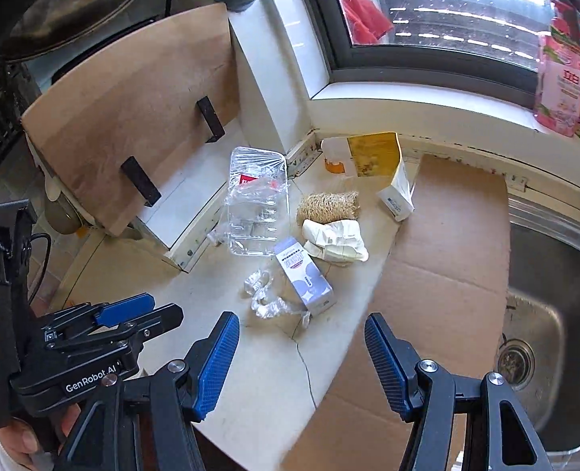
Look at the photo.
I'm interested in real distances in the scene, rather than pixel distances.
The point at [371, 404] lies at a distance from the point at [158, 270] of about four hundred seventy millimetres.
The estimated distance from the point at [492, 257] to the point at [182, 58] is five hundred fifty-two millimetres.
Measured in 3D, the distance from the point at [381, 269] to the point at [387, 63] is four hundred eighty-six millimetres.
